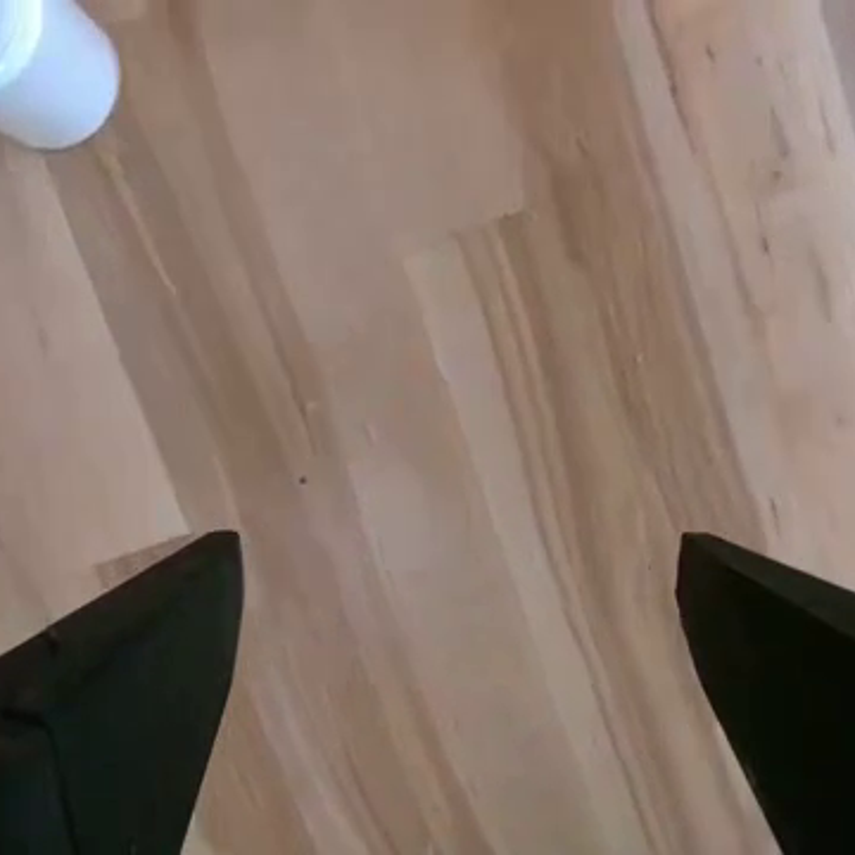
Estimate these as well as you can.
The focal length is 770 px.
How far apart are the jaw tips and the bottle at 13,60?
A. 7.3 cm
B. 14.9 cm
B
